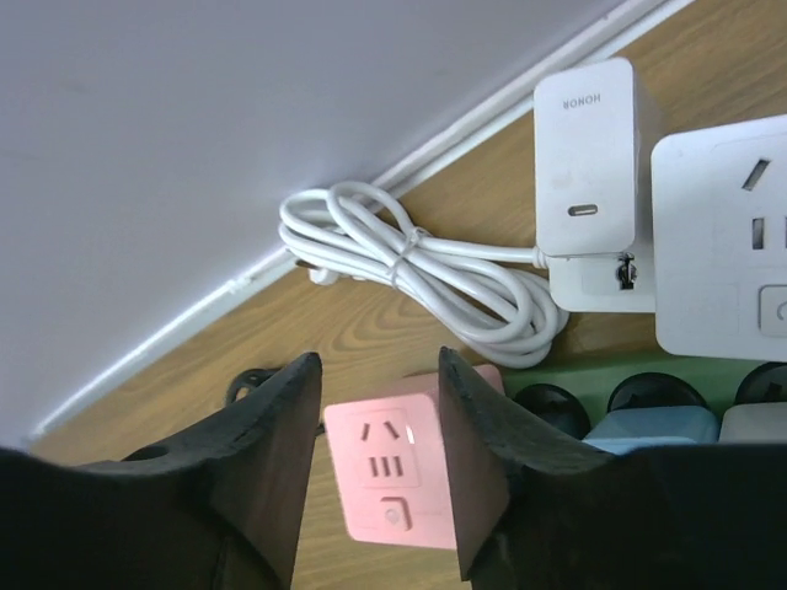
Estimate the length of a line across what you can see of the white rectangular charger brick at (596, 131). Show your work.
True size ≈ 5.2 cm
Endpoints: (595, 63), (599, 254)
Apparent size = √((599 - 595)² + (254 - 63)²) = 191 px
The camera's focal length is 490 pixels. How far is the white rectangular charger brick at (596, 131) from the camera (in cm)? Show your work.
Distance from the camera = focal length × true size / apparent size = 490 × 5.2 / 191 = 13.3 cm
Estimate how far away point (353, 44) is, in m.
0.172
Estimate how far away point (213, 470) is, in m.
0.062
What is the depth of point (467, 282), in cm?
22.3
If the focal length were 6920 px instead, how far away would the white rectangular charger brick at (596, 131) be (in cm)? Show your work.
Distance from the camera = focal length × true size / apparent size = 6920 × 5.2 / 191 = 188.4 cm
